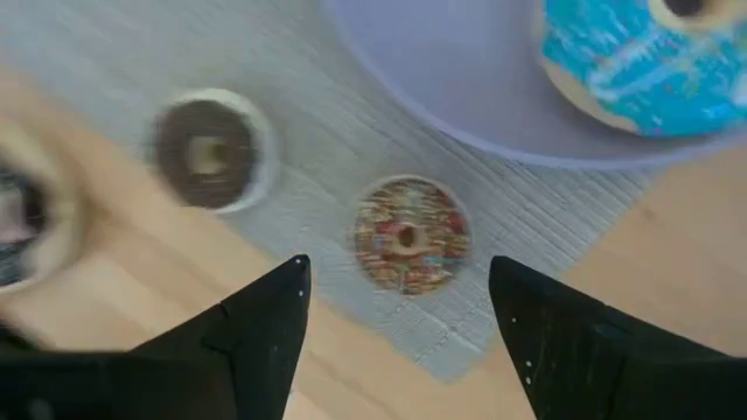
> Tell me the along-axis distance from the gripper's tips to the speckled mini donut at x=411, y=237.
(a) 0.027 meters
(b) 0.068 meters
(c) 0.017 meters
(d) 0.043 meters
d
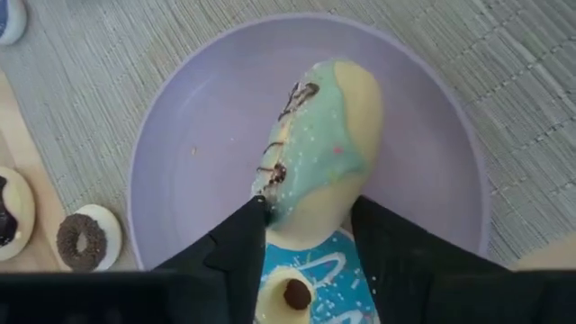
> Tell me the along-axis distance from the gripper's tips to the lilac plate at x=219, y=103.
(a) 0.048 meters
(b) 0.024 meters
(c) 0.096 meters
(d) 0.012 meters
c
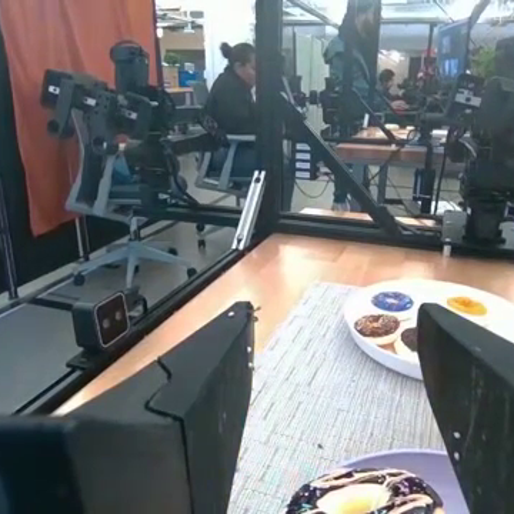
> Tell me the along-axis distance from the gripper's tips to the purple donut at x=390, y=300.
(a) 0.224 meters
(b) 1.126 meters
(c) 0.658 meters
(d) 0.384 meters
d
